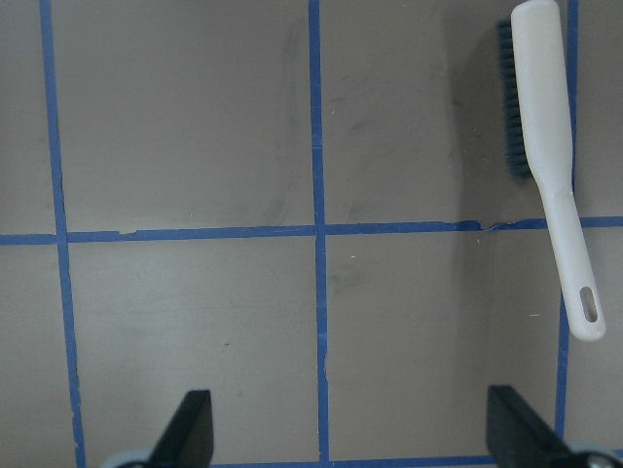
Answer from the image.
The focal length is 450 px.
Question: Measured only along the gripper's pointing direction, how far away from the fingertips is the brush handle at [582, 304] (millimeters)? Reply in plain English.
Answer: In the gripper's forward direction, the gap from the tips to the brush handle at [582, 304] measures 192 mm.

Question: Please report the left/right offset of the brush handle at [582, 304] from the gripper. (in millimeters) Reply in plain English.
Answer: I need to move sideways to line up with the brush handle at [582, 304], and the move is 199 mm right.

